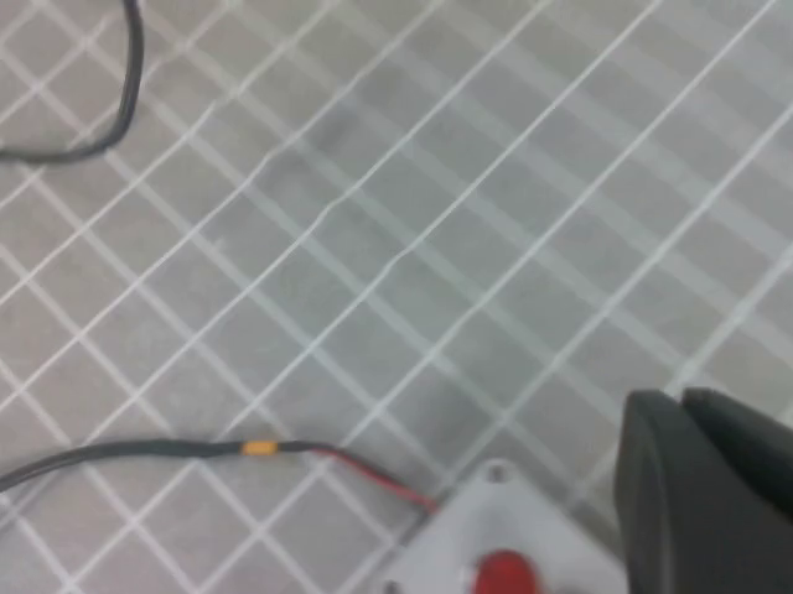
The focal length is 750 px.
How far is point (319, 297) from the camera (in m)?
0.399
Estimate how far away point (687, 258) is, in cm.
38.6
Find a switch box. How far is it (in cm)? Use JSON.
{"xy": [496, 545], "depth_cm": 28.8}
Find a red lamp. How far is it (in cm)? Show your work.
Position in the image: (504, 576)
Edges: (476, 571), (534, 571)
Size in the image = 534 - 476 = 58 px
Real size ≈ 2.1 cm
Depth = focal length × real size / size in the image = 750 × 2.1 / 58 = 27.2 cm
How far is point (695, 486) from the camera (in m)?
0.073
